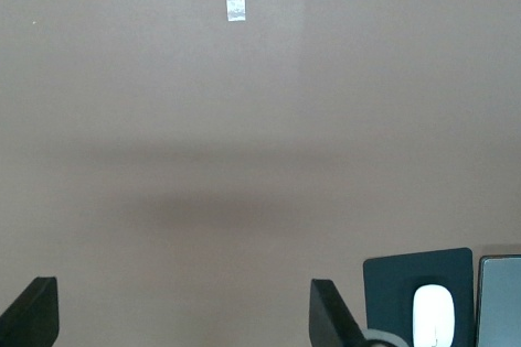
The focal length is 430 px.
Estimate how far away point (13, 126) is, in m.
0.613
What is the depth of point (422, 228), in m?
0.623
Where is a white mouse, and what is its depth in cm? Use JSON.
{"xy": [433, 303], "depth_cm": 62.7}
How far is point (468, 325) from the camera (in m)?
0.644
